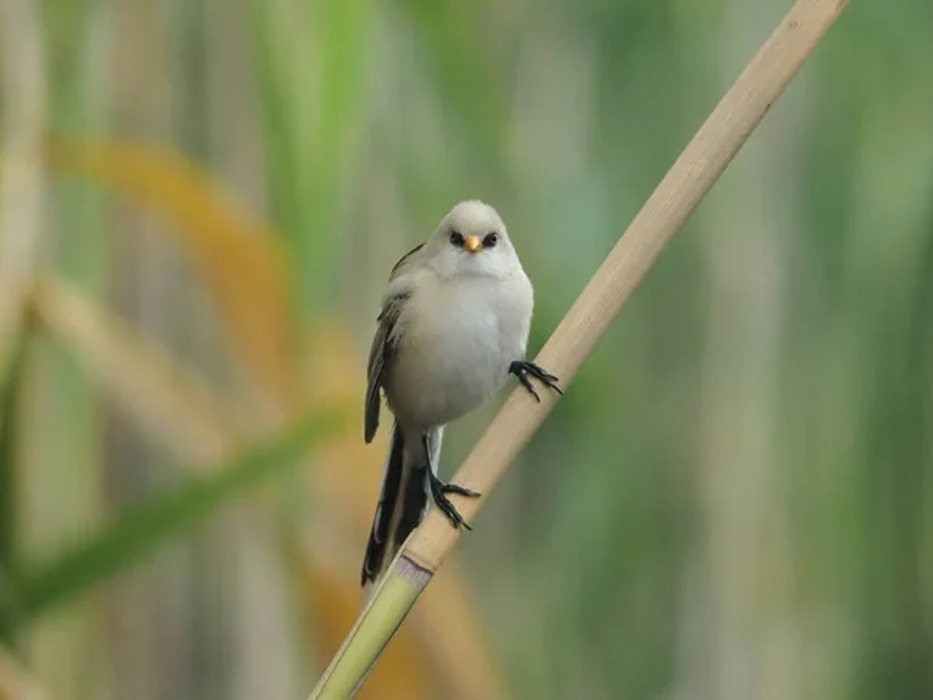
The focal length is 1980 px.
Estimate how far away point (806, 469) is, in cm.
80.2
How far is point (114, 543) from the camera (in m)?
0.552
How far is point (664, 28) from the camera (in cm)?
77.2
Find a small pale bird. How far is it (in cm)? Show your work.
Position in the image: (443, 363)
Endpoints: (372, 584), (487, 207)
Apparent size = sqrt((487 - 372)**2 + (584 - 207)**2) = 394 px
Actual size ~ 10.8 cm
Distance = focal length * actual size / apparent size = 1980 * 10.8 / 394 = 54.3 cm
